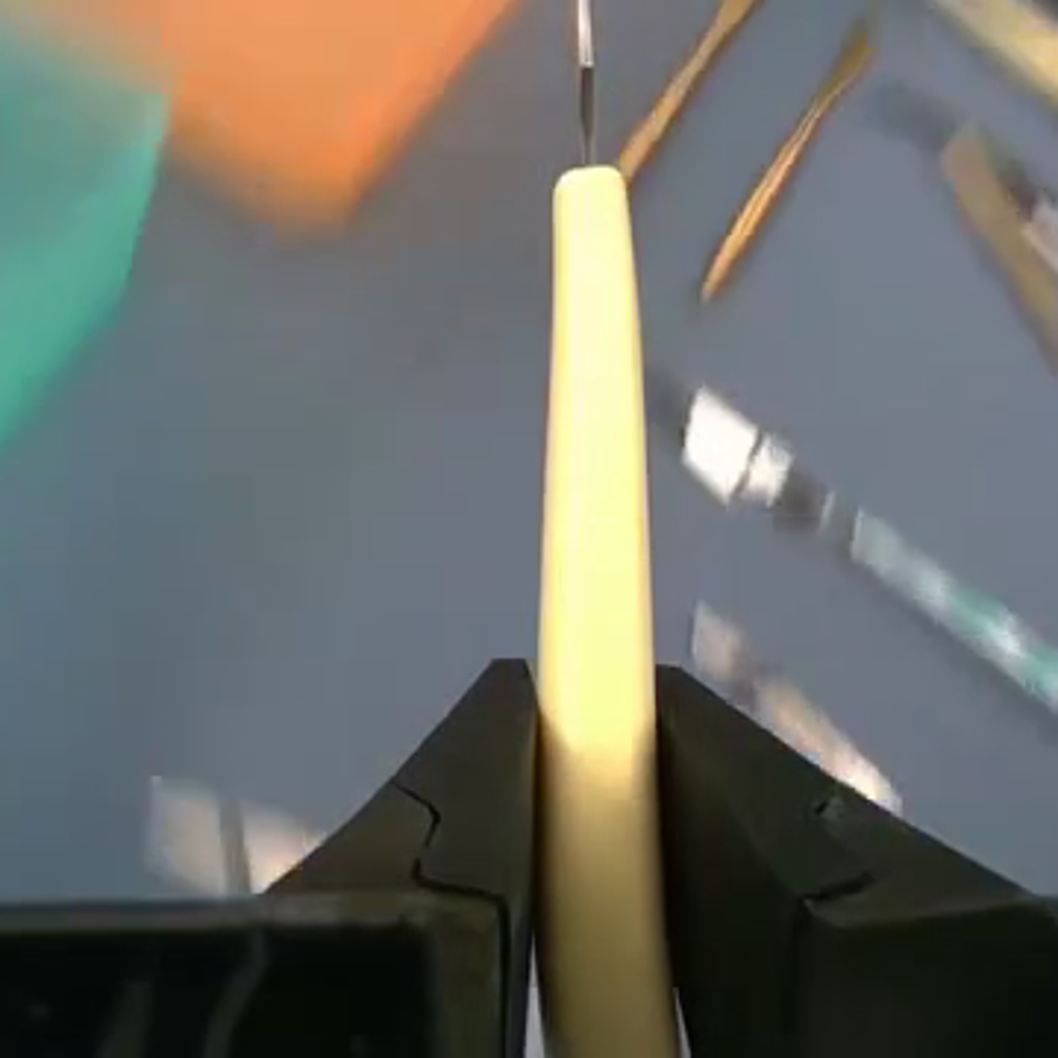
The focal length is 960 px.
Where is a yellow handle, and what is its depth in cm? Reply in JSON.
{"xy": [603, 941], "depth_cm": 7.7}
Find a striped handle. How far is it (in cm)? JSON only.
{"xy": [950, 603], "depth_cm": 35.5}
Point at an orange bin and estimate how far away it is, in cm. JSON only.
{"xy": [304, 83], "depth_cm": 27.1}
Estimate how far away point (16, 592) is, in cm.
25.7
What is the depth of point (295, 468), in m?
0.294
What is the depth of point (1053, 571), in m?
0.381
